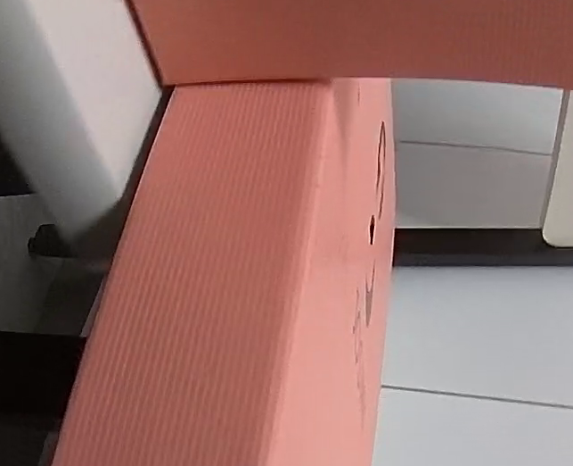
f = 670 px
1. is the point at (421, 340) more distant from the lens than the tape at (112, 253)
not visible
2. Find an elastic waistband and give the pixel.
elastic waistband not found
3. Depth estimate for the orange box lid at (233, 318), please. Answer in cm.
10
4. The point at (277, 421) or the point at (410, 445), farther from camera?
point at (410, 445)
